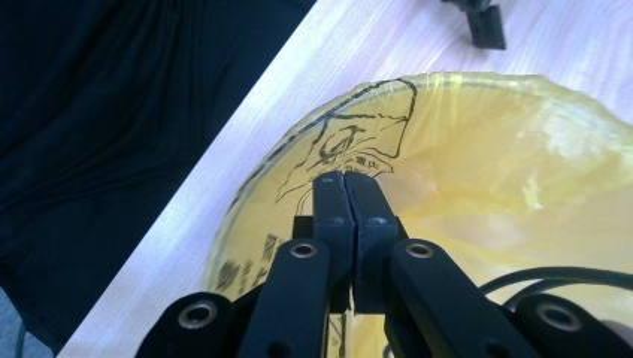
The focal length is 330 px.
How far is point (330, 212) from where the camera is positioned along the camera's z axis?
8.7 centimetres

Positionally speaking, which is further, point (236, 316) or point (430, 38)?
point (430, 38)

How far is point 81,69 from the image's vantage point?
0.303 m

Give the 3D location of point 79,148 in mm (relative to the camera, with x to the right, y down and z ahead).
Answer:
(-240, -32, 328)

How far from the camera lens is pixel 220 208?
26.2 cm

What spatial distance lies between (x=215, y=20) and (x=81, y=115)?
17.4 cm

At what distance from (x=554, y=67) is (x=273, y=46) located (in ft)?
0.891

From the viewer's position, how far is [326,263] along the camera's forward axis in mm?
70

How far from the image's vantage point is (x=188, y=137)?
1.211 feet

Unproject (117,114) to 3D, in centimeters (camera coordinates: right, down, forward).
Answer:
(-20.7, -6.9, 33.6)

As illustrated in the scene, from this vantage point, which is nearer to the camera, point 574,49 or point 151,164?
point 574,49

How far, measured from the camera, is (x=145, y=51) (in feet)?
1.119

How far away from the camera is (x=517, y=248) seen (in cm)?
25.0

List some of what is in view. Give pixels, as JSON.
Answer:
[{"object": "yellow bag", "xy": [509, 170]}]

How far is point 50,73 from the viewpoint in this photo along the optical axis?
289 mm

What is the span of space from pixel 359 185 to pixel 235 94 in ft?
0.957

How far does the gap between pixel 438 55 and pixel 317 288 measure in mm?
266

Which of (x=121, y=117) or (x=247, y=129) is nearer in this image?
(x=247, y=129)
